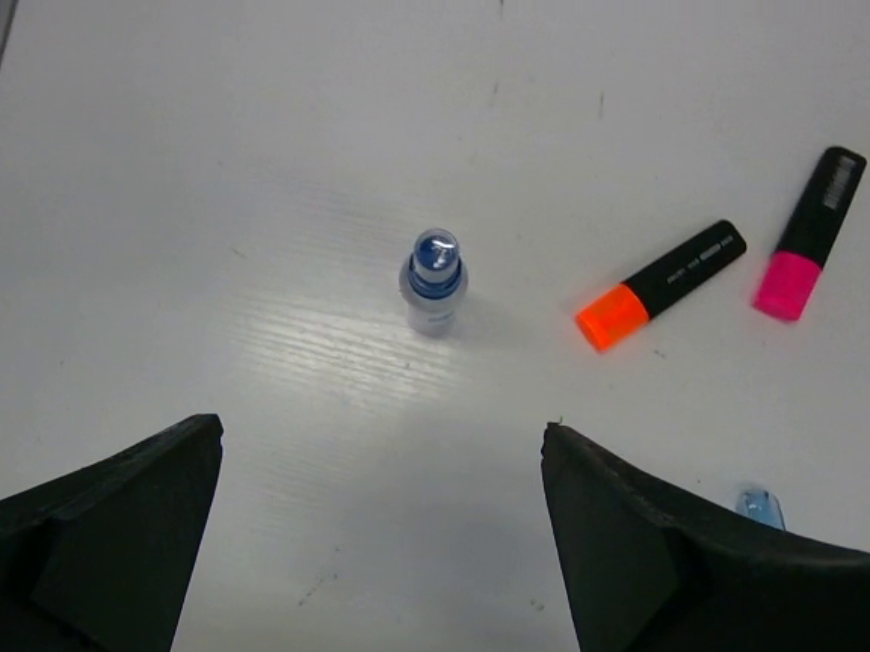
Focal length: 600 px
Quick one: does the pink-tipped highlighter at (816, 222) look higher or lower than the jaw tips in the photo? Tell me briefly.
In the photo, the pink-tipped highlighter at (816, 222) appears higher than the jaw tips.
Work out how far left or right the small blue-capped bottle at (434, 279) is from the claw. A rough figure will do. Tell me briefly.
For the small blue-capped bottle at (434, 279): 18 mm to the right.
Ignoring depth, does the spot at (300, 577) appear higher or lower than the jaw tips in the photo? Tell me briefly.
The spot at (300, 577) is lower in the photo.
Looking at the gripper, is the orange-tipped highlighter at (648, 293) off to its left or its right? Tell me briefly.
Easy: right.
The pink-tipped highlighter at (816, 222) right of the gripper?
Yes
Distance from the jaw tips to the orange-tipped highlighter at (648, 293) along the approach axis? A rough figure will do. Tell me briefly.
I'd say 160 mm.
